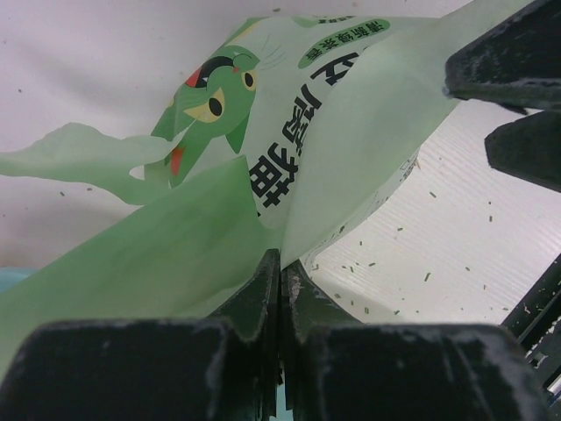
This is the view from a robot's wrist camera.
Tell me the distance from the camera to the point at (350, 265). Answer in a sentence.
From the lens, the point at (350, 265) is about 339 mm away.
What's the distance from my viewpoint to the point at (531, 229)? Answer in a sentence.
The distance between the lens and the point at (531, 229) is 332 mm.
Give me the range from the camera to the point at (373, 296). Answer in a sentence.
Measured from the camera, the point at (373, 296) is 347 mm away.
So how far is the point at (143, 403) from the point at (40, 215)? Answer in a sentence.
In the real scene, the point at (143, 403) and the point at (40, 215) are separated by 373 mm, point to point.
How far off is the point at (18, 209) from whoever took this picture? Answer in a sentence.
Along the camera's viewing axis, the point at (18, 209) is 325 mm out.
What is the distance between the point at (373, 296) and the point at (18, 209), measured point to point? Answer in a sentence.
The direct distance between the point at (373, 296) and the point at (18, 209) works out to 358 mm.
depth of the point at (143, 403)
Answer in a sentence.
The camera sees the point at (143, 403) at a depth of 29 mm.
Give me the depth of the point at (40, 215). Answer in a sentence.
The point at (40, 215) has a depth from the camera of 327 mm.
